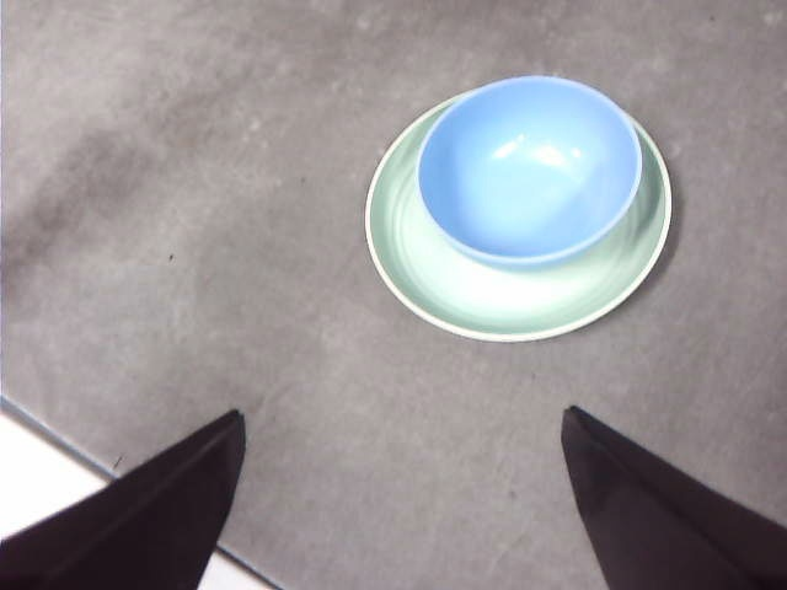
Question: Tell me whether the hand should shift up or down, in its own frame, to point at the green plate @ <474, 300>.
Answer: The gripper should go down.

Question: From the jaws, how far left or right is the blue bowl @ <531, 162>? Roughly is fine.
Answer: I'd say 9 cm to the right.

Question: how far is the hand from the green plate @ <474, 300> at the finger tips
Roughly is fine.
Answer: Around 25 cm, I'd say.

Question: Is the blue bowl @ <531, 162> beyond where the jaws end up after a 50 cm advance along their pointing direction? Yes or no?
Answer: No.

